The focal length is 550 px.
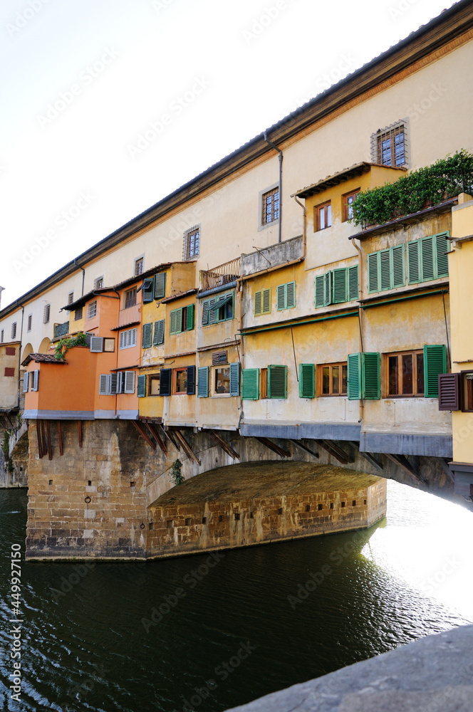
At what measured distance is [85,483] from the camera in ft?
76.4

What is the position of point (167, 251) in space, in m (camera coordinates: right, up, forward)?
(-3.29, 4.99, 26.08)

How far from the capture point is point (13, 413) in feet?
135

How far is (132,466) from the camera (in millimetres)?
23438

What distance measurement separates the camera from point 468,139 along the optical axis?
1285cm

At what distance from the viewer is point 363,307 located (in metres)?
12.4

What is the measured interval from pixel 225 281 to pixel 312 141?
17.6 feet

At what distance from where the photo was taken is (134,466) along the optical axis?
2342 centimetres

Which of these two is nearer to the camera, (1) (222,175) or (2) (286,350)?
(2) (286,350)

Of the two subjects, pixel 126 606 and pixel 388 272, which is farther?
pixel 126 606

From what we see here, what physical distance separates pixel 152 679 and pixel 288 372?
878 centimetres

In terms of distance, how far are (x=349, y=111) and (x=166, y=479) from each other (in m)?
15.2

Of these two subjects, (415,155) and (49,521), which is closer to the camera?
(415,155)

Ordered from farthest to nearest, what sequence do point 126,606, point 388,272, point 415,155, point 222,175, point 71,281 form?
1. point 71,281
2. point 222,175
3. point 126,606
4. point 415,155
5. point 388,272

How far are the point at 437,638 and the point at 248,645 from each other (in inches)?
568

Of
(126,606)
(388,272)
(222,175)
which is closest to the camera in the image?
(388,272)

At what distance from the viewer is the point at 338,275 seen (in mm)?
13258

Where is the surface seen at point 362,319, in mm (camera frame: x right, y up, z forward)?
(2890, 839, 12469)

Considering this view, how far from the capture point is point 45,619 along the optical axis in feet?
57.6

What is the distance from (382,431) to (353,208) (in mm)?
5154

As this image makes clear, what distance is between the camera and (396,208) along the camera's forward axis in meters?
11.8

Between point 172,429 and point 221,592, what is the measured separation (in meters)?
6.26

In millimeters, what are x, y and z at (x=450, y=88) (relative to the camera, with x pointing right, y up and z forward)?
(5249, 6559, 13375)
